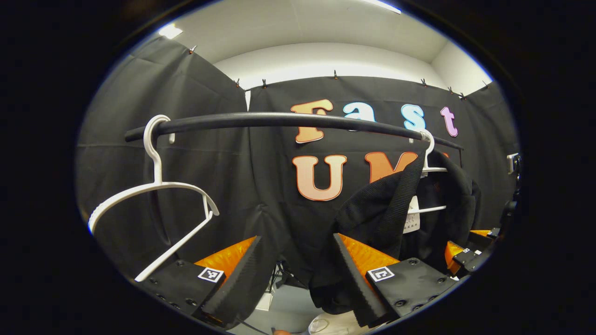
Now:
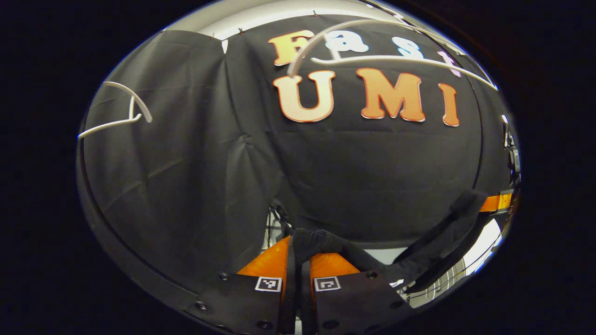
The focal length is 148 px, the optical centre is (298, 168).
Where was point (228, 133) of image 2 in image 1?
[247, 200]
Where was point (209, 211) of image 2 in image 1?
hidden
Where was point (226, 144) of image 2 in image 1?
[245, 211]
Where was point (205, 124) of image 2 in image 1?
[230, 191]
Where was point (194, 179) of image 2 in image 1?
[218, 240]
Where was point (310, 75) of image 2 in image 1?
[326, 159]
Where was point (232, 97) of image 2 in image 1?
[252, 165]
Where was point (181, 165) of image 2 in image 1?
[209, 227]
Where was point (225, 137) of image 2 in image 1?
[245, 204]
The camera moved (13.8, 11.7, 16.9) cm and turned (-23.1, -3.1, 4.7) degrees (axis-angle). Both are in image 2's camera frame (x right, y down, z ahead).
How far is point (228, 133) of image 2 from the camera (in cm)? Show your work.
In image 1: (247, 200)
Lens distortion: too large to triangulate
Estimated depth ≈ 79.0 cm
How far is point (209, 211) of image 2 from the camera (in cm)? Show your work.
In image 1: hidden, so can't triangulate
Estimated depth ≈ 62.5 cm
